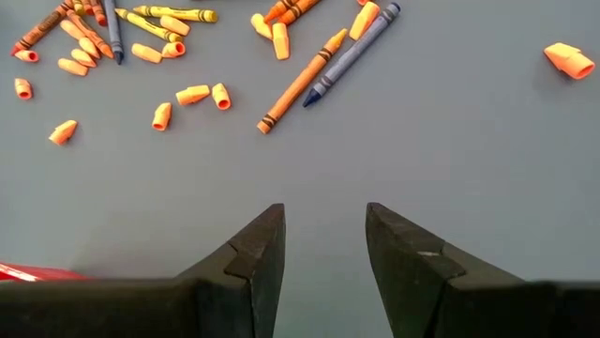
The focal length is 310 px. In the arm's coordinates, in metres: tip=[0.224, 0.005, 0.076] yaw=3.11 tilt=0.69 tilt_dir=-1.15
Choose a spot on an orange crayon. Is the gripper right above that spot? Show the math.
Orange crayon: pixel (302, 83)
Going straight down, the gripper lands at: (361, 230)
Error right in the image: about -0.035 m
Error up in the image: about 0.102 m
Image right, in the arm's axes = (cos(yaw), sin(yaw)) = (cos(3.11), sin(3.11)) = (-1.000, 0.032)
Image up, in the arm's axes = (-sin(yaw), cos(yaw)) = (-0.032, -1.000)
Move = error right * image right + error up * image up = -0.035 * (-1.000, 0.032) + 0.102 * (-0.032, -1.000) = (0.032, -0.103) m
New position = tip + move = (0.224, 0.005) + (0.032, -0.103) = (0.256, -0.098) m
Distance to move = sqrt(0.032^2 + (-0.103)^2) = 0.108 m
Lined up (within 0.02 m)? 0.108 >= 0.02, so no
